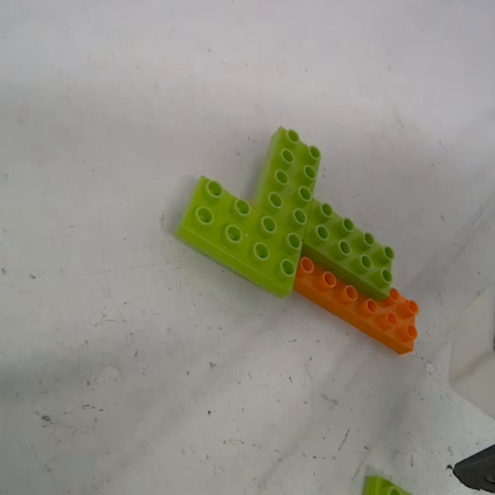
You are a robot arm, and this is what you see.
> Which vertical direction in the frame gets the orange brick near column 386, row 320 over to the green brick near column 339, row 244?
Up
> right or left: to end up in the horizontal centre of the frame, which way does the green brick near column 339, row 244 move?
Left
